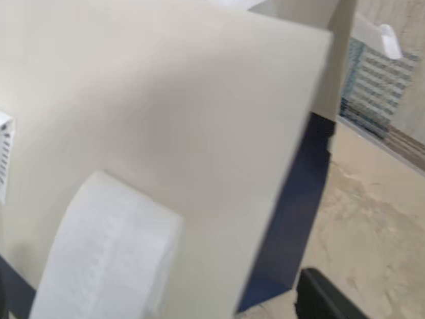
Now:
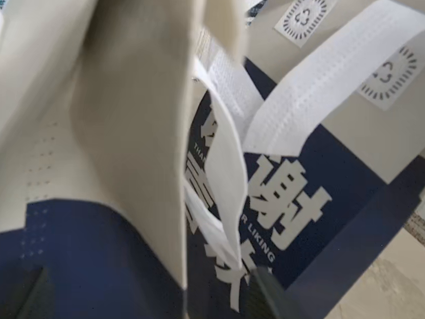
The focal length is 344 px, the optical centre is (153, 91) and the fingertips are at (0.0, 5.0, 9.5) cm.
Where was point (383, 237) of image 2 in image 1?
[316, 192]
